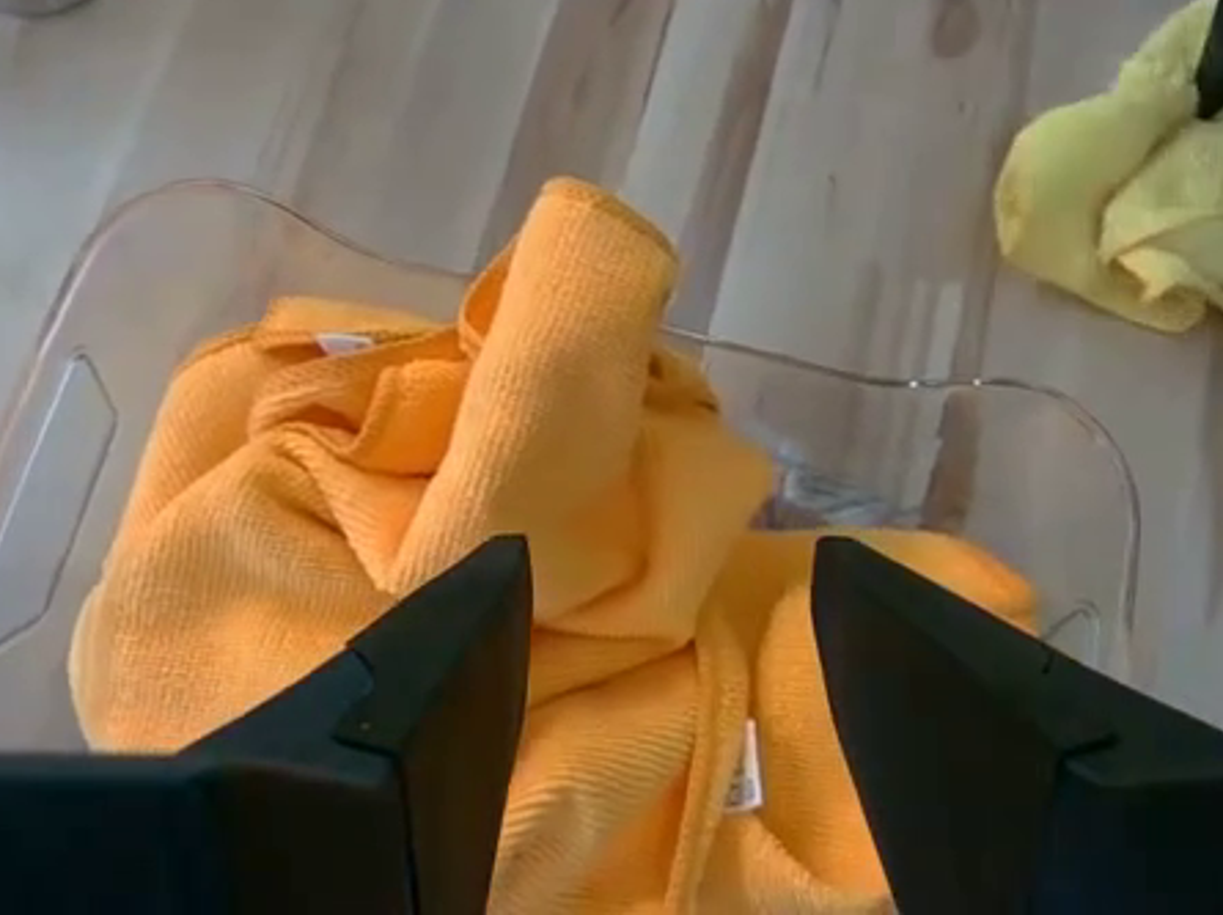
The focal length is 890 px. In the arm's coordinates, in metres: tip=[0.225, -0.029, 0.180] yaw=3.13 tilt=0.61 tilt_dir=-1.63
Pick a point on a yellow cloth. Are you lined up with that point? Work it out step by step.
Yellow cloth: pixel (520, 421)
Where the gripper would land if lowered vertically: (629, 627)
Gap right in the image ≈ -0.026 m
Gap up in the image ≈ 0.044 m
Image right, in the arm's axes = (cos(yaw), sin(yaw)) = (cos(3.13), sin(3.13)) = (-1.000, 0.012)
Image up, in the arm's axes = (-sin(yaw), cos(yaw)) = (-0.012, -1.000)
Move = gap right × image right + gap up × image up = -0.026 × (-1.000, 0.012) + 0.044 × (-0.012, -1.000) = (0.025, -0.044) m
New position = tip + move = (0.225, -0.029) + (0.025, -0.044) = (0.250, -0.073) m
Distance to move = √(0.025² + (-0.044)²) = 0.051 m
Lined up (within 0.02 m)? 0.051 ≥ 0.02, so no
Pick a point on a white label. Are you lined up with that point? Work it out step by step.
White label: pixel (746, 781)
Where the gripper would land if lowered vertically: (629, 627)
Gap right in the image ≈ 0.029 m
Gap up in the image ≈ -0.038 m
Image right, in the arm's axes = (cos(yaw), sin(yaw)) = (cos(3.13), sin(3.13)) = (-1.000, 0.012)
Image up, in the arm's axes = (-sin(yaw), cos(yaw)) = (-0.012, -1.000)
Move = gap right × image right + gap up × image up = 0.029 × (-1.000, 0.012) + (-0.038) × (-0.012, -1.000) = (-0.029, 0.038) m
New position = tip + move = (0.225, -0.029) + (-0.029, 0.038) = (0.196, 0.009) m
Distance to move = √((-0.029)² + 0.038²) = 0.048 m
Lined up (within 0.02 m)? 0.048 ≥ 0.02, so no
